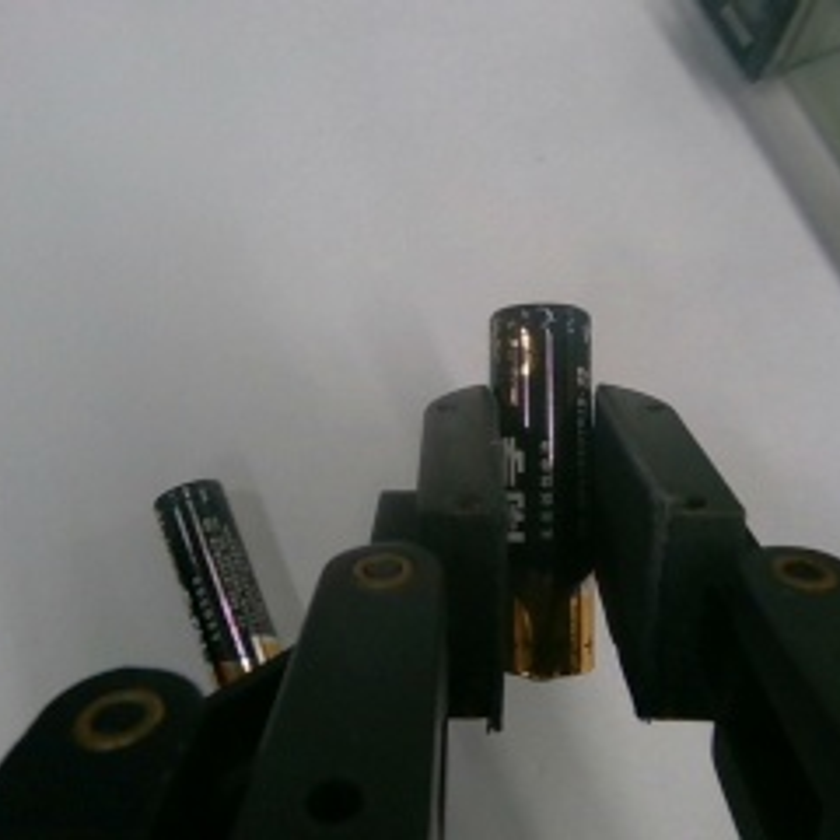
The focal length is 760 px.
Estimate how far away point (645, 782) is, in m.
0.144
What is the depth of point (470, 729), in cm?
14.8
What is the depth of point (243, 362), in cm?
17.0
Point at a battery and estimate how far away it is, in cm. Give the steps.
Pixel: (208, 551)
Endpoints: (186, 591), (248, 569)
Size in pixels = √((248 - 186)² + (591 - 569)²) = 66 px
True size ≈ 1.2 cm
Depth = focal length × true size / size in pixels = 760 × 1.2 / 66 = 13.8 cm
